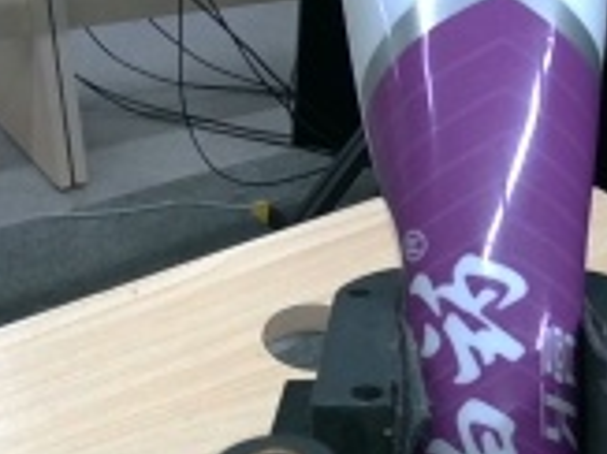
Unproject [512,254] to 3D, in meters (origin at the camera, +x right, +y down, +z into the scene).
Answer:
(0.023, 0.003, 0.087)

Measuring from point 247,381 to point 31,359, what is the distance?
0.094 metres

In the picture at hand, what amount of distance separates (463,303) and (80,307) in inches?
13.44

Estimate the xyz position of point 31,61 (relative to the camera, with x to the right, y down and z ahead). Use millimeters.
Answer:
(-499, -307, 1622)

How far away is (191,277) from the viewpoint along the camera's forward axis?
0.428 m

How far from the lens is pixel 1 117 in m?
1.900

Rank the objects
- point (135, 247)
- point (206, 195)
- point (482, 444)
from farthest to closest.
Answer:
point (206, 195)
point (135, 247)
point (482, 444)

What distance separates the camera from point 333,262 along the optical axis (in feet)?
1.471

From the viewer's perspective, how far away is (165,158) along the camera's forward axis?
1837 millimetres

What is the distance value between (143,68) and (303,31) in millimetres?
699

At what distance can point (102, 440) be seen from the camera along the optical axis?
0.332 metres

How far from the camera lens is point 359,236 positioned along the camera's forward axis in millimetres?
471

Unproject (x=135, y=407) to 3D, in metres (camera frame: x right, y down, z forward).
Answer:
(-0.069, 0.076, 0.349)

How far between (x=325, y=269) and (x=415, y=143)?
34.9 cm

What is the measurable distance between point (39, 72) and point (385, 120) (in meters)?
1.614

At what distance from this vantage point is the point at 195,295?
1.366ft

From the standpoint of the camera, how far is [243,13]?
1.853m

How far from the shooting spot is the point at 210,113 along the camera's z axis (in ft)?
6.503

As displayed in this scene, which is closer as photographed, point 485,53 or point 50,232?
point 485,53

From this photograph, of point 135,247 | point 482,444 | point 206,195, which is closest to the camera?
point 482,444

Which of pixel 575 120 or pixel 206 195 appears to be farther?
pixel 206 195

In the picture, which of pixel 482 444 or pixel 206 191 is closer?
pixel 482 444

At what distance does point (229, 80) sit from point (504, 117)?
205.3 cm
